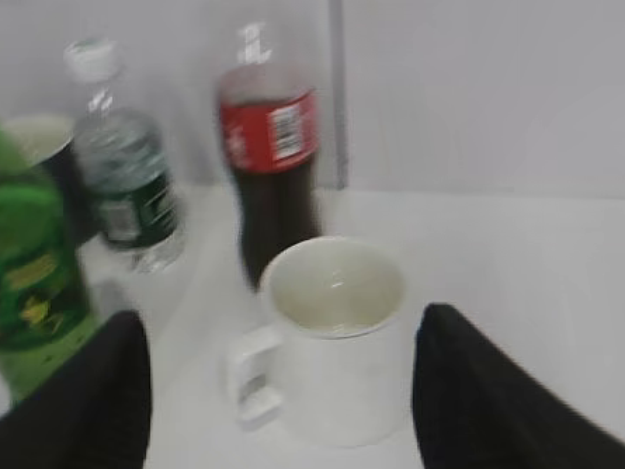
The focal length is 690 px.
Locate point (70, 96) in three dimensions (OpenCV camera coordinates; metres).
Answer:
(-0.198, -0.114, 0.559)

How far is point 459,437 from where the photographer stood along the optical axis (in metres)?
0.097

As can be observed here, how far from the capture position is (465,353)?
0.100 meters

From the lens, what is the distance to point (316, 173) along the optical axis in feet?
1.828

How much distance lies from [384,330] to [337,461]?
0.083 metres

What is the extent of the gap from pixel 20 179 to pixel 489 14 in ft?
1.031

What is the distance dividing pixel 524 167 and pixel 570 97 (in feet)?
0.208

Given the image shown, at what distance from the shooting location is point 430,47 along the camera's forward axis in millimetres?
477

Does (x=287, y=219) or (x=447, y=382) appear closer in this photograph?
(x=447, y=382)

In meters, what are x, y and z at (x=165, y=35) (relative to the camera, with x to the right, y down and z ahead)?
(-0.110, -0.148, 0.508)

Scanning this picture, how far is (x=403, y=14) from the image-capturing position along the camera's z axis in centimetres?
46.5

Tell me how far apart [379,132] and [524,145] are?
10.6cm

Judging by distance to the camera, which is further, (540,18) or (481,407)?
(540,18)

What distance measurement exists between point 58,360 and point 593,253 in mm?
346

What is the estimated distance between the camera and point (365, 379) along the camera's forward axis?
1.103 ft

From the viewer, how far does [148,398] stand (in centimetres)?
11.8

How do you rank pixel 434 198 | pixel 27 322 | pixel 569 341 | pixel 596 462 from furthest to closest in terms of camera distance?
pixel 434 198
pixel 569 341
pixel 27 322
pixel 596 462

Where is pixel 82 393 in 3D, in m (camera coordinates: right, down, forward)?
(-0.030, 0.021, 0.090)

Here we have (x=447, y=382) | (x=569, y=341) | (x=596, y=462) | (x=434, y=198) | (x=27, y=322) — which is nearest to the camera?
(x=596, y=462)

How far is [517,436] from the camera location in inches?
3.17

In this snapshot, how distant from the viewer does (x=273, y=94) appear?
38.6 cm

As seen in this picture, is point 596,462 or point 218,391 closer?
point 596,462

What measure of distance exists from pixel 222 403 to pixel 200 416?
0.047ft
